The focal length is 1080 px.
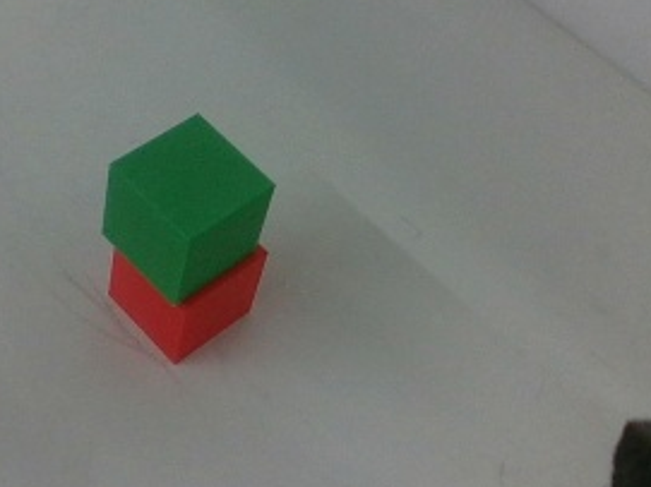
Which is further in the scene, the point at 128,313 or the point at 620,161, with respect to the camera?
the point at 620,161

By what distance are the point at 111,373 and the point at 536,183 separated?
278 millimetres

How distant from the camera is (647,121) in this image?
2.273 feet

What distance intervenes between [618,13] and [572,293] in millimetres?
214

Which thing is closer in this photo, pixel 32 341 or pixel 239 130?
pixel 32 341

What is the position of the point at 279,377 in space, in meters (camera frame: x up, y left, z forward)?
(-0.064, 0.022, 0.517)

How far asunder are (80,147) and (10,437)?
0.17 m

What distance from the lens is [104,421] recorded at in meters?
0.48

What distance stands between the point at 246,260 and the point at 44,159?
0.463 feet

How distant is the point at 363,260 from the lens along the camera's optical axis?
57.1 centimetres

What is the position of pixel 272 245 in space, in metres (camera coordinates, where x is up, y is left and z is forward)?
(-0.001, 0.027, 0.563)

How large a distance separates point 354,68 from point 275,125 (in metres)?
0.07

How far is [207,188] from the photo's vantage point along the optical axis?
0.45 metres

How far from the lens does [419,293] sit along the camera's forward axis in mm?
567

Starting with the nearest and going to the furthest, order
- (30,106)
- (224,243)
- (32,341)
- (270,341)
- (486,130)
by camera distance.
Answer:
(224,243) < (32,341) < (270,341) < (30,106) < (486,130)

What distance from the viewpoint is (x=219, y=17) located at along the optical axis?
2.149 feet

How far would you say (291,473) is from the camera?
1.604 ft

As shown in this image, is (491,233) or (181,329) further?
(491,233)

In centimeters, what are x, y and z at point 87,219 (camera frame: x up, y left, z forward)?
(1.2, 12.1, 54.3)

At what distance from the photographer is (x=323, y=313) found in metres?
0.55

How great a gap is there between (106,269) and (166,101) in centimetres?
12.1

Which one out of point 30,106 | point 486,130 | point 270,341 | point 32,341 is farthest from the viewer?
point 486,130

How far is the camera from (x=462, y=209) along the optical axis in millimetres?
610
